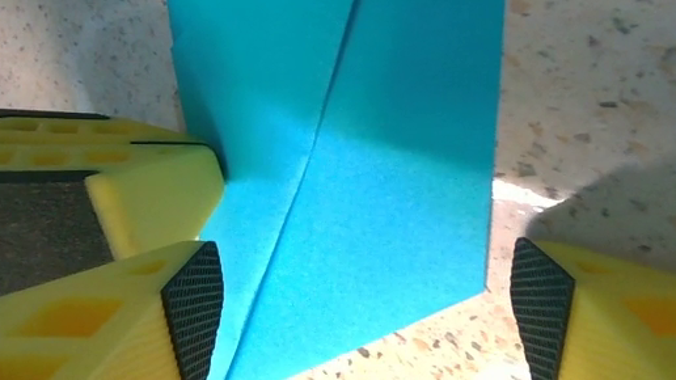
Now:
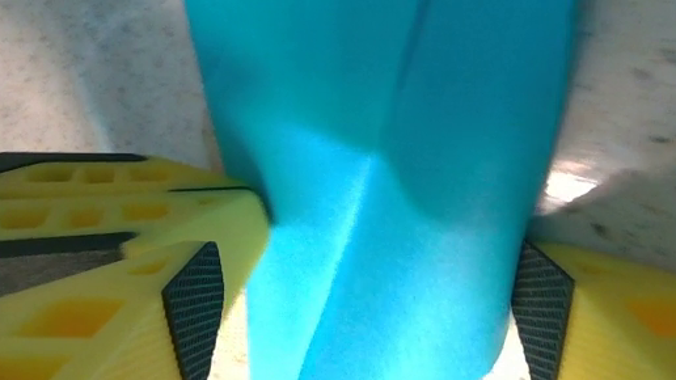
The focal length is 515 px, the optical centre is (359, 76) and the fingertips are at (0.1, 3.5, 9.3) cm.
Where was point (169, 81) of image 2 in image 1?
[161, 50]
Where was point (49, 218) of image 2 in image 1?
[14, 157]
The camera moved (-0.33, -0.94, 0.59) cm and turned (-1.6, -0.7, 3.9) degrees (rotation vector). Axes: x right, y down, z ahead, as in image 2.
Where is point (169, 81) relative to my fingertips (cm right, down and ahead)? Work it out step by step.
In image 1: (161, 50)
Lens distortion: small
Without the rotation = (161, 50) rotated by (1.6, 0.7, -3.9) degrees = (166, 49)
Disparity in y = 49 − 81 = -32 px
Pixels from centre = 49 − 76 = -27 px
Depth = (focal length × move down − pixels from centre × move ahead) / disparity = (515 × (-0.94) − (-27) × 0.59) / (-32) = (-484.1 − (-15.93)) / (-32) = -468.17 / (-32) = 14.6 cm
Right of the camera = (x − centre x) × depth / focal length = (169 − 359) × 14.6 / 515 = -5.4 cm
Down from the camera = (y − centre y) × depth / focal length = (81 − 76) × 14.6 / 515 = 0.1 cm
From the fingertips = (right, down, depth) − fingertips = (-5.4, 0.1, 14.6) − (0.1, 3.5, 9.3) = (-5.5, -3.4, 5.3) cm
Would closing now pinch that exact spot? no
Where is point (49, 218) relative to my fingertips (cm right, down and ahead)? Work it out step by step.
In image 1: (14, 157)
Lens distortion: small
Without the rotation = (14, 157) rotated by (1.6, 0.7, -3.9) degrees = (30, 164)
Disparity in y = 164 − 218 = -54 px
Pixels from centre = 164 − 76 = 88 px
Depth = (focal length × move down − pixels from centre × move ahead) / disparity = (515 × (-0.94) − 88 × 0.59) / (-54) = (-484.1 − 51.92) / (-54) = -536.02 / (-54) = 9.9 cm
Right of the camera = (x − centre x) × depth / focal length = (49 − 359) × 9.9 / 515 = -6.0 cm
Down from the camera = (y − centre y) × depth / focal length = (218 − 76) × 9.9 / 515 = 2.7 cm
From the fingertips = (right, down, depth) − fingertips = (-6.0, 2.7, 9.9) − (0.1, 3.5, 9.3) = (-6.1, -0.8, 0.6) cm
Would closing now pinch that exact spot? no
